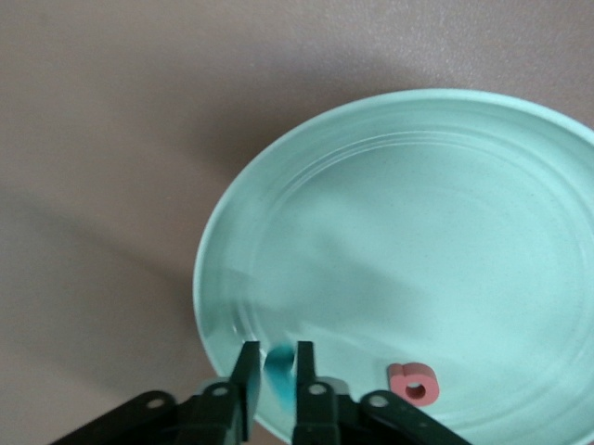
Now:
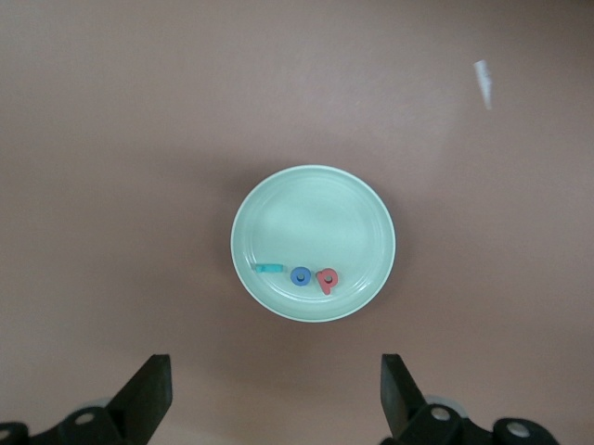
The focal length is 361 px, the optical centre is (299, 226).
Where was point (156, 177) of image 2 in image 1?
[26, 27]
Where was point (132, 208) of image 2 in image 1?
out of view
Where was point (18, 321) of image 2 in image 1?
out of view
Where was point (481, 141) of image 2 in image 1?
out of view
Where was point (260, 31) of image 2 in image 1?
out of view
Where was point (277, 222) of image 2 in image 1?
[328, 231]
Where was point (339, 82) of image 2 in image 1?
out of view
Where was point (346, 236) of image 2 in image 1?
[496, 312]
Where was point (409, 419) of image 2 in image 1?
on the gripper
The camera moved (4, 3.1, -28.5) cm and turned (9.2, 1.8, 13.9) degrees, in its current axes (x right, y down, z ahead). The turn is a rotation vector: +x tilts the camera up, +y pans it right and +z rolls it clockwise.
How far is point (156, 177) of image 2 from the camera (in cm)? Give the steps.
In image 1: (26, 27)
Lens distortion: small
With the camera's turn undone = (26, 27) rotated by (-9.2, -1.8, -13.9) degrees = (-8, 161)
Parallax in x = -8 − 156 = -164 px
Pixels from centre = -8 − 299 = -307 px
Depth = (focal length × move right − pixels from centre × move ahead) ÷ parallax = (361 × 4 − (-307) × (-28.5)) ÷ (-164) = (1444 − 8749.5) ÷ (-164) = -7305.5 ÷ (-164) = 44.5 cm
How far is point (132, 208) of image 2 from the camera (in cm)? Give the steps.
In image 1: out of view, so can't triangulate
Estimated depth ≈ 45.7 cm
